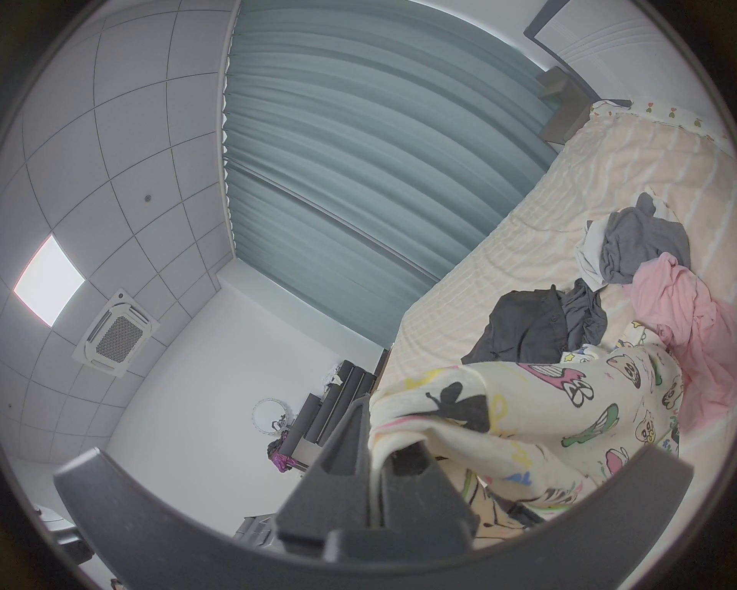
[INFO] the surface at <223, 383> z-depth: 2.262 m
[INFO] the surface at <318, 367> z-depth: 2.823 m
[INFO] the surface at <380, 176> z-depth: 1.298 m
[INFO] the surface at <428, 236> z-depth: 1.492 m
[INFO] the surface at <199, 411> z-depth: 1.949 m
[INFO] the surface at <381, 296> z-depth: 2.215 m
